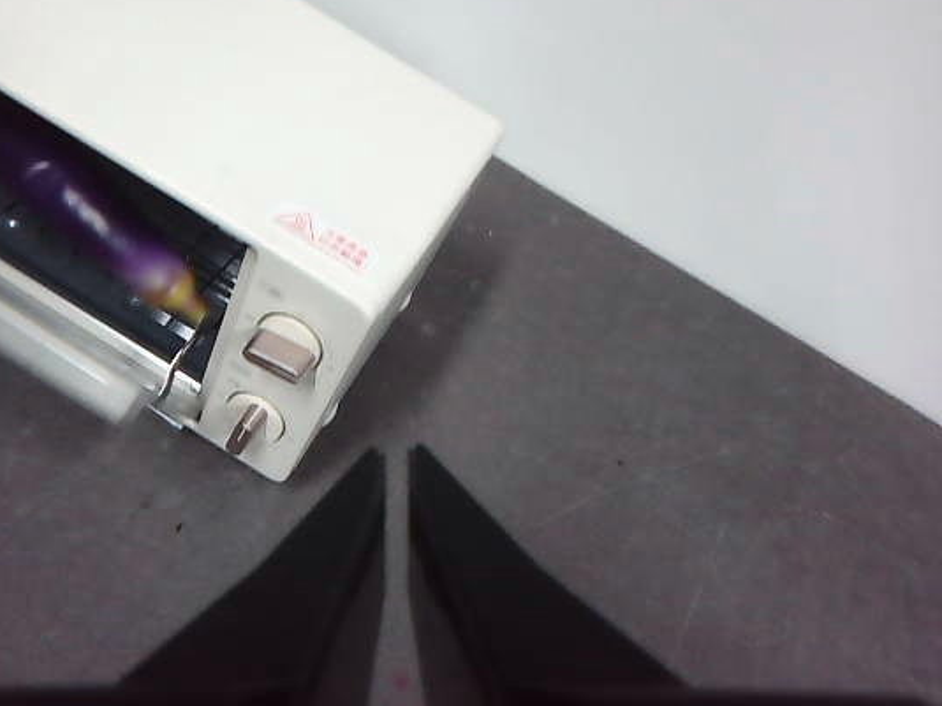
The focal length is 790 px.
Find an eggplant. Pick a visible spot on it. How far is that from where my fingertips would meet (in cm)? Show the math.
Where the fingertips would meet: at (398, 471), depth: about 12.3 cm
Eggplant: at (36, 159), depth: about 47.3 cm
Forward = object depth - fingertip depth = 47.3 - 12.3 = 35.0 cm
Right of the fingertips: about -21.2 cm
Down from the fingertips: about -10.2 cm
Total distance = sqrt(forward^2 + right^2 + down^2) = sqrt(35.0^2 + (-21.2)^2 + (-10.2)^2) = 42.2 cm
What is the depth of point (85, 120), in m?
0.38
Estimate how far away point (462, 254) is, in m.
0.73
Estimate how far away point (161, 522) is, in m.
0.47
